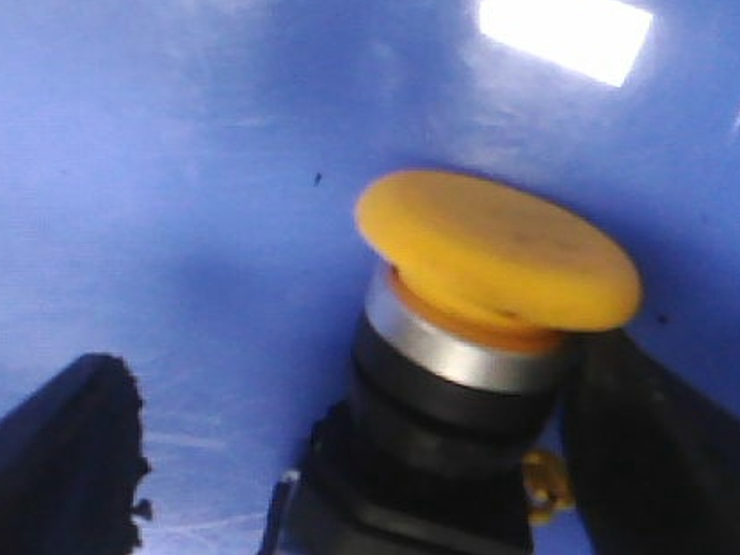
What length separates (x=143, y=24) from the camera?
0.420 feet

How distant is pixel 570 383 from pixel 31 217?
87mm

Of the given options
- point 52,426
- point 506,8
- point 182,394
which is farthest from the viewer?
point 182,394

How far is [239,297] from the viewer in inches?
5.58

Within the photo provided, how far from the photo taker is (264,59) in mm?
129

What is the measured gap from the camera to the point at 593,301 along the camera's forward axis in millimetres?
114

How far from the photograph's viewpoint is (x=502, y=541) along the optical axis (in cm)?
11.9

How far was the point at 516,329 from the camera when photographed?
4.52 inches

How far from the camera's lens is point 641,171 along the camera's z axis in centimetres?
13.2

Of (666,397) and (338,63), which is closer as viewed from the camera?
(666,397)

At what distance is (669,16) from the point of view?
0.408 feet

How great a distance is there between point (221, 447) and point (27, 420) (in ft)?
0.193

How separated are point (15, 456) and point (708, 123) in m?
0.103

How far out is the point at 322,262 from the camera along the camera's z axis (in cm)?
13.9

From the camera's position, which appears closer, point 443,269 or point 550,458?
point 443,269

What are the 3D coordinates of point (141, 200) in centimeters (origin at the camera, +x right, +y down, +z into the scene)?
(-3.6, -1.2, 13.7)

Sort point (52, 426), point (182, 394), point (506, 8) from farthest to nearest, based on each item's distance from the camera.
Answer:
point (182, 394) > point (506, 8) > point (52, 426)

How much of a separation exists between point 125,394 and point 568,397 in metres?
0.059

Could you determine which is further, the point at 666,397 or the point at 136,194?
the point at 136,194

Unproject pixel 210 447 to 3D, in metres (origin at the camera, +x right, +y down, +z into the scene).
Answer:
(-0.027, 0.029, 0.151)

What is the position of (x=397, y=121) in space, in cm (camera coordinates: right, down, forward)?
(0.4, -2.4, 13.1)

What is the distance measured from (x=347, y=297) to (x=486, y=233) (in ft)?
0.104
